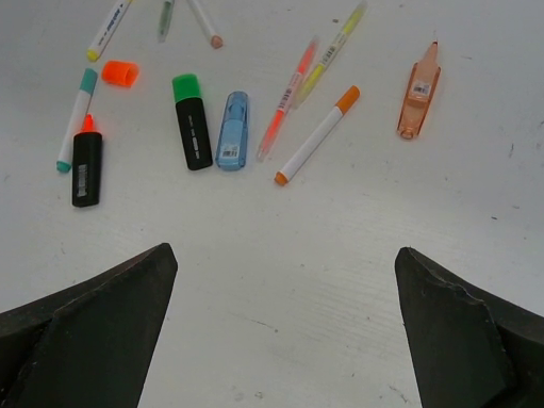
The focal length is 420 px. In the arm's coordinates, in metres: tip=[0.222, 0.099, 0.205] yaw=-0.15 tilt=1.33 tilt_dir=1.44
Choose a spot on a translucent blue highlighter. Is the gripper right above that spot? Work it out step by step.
Translucent blue highlighter: at (231, 151)
Where the gripper would land: (321, 338)
Offset right in the image ≈ -0.078 m
Offset up in the image ≈ 0.163 m
Image right, in the arm's axes = (cos(yaw), sin(yaw)) = (cos(-0.15), sin(-0.15)) = (0.989, -0.149)
Image up, in the arm's axes = (-sin(yaw), cos(yaw)) = (0.149, 0.989)
Move = offset right · image right + offset up · image up = -0.078 · (0.989, -0.149) + 0.163 · (0.149, 0.989) = (-0.053, 0.173) m
Target = tip + move = (0.222, 0.099) + (-0.053, 0.173) = (0.169, 0.272) m
Distance to move = √((-0.053)² + 0.173²) = 0.181 m
Lined up (within 0.02 m)? 0.181 ≥ 0.02, so no
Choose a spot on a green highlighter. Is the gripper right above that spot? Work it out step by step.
Green highlighter: at (186, 86)
Where the gripper would land: (321, 338)
Offset right in the image ≈ -0.130 m
Offset up in the image ≈ 0.242 m
Image right, in the arm's axes = (cos(yaw), sin(yaw)) = (cos(-0.15), sin(-0.15)) = (0.989, -0.149)
Image up, in the arm's axes = (-sin(yaw), cos(yaw)) = (0.149, 0.989)
Move = offset right · image right + offset up · image up = -0.130 · (0.989, -0.149) + 0.242 · (0.149, 0.989) = (-0.093, 0.259) m
Target = tip + move = (0.222, 0.099) + (-0.093, 0.259) = (0.129, 0.358) m
Distance to move = √((-0.093)² + 0.259²) = 0.275 m
Lined up (within 0.02 m)? 0.275 ≥ 0.02, so no
